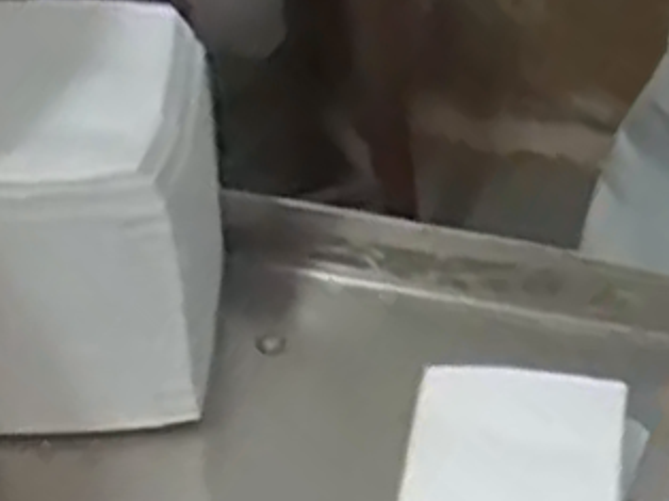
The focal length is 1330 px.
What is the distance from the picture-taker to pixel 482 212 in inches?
72.69

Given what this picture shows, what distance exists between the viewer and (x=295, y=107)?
5.412 ft

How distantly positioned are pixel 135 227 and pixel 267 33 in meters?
1.194

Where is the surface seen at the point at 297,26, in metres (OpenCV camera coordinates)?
(-0.039, -0.246, 1.519)

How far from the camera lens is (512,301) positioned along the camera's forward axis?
0.487 meters

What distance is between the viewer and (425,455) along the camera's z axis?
40.9 centimetres

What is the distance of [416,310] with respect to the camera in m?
0.506

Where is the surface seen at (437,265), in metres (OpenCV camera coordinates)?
(0.038, 0.005, 0.492)

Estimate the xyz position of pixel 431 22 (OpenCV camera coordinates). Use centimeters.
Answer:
(12.6, -29.1, 173.3)

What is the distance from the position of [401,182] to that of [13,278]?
44.58 inches

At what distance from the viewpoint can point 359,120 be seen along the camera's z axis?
4.950ft

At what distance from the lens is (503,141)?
1789mm

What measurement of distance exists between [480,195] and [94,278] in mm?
1485

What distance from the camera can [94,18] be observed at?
1.458 ft

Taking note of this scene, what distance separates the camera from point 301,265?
505 millimetres

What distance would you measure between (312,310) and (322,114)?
114.2cm

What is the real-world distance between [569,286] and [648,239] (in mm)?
456
